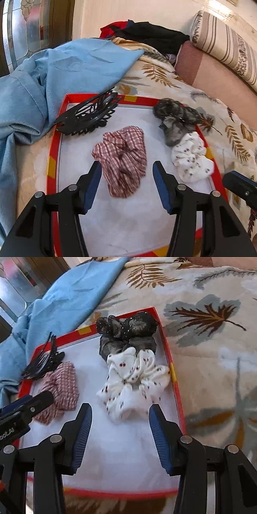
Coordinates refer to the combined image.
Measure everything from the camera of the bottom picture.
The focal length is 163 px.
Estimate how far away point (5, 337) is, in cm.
79.0
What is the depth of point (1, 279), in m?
0.668
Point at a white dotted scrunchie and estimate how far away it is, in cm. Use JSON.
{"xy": [133, 381], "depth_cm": 17.2}
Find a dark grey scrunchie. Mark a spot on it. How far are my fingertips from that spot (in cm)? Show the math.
Where the fingertips would meet: pixel (121, 410), depth ≈ 12.9 cm
Dark grey scrunchie: pixel (128, 331), depth ≈ 21.1 cm
Forward = object depth - fingertip depth = 21.1 - 12.9 = 8.2 cm
Right of the fingertips ≈ 1.0 cm
Down from the fingertips ≈ -8.1 cm
Straight-line distance = √(forward² + right² + down²) = √(8.2² + 1.0² + (-8.1)²) = 11.6 cm
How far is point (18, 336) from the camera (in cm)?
39.8
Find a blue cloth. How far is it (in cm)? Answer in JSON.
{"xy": [69, 299], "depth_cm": 47.1}
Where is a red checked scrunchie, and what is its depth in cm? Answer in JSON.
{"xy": [64, 384], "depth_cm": 21.7}
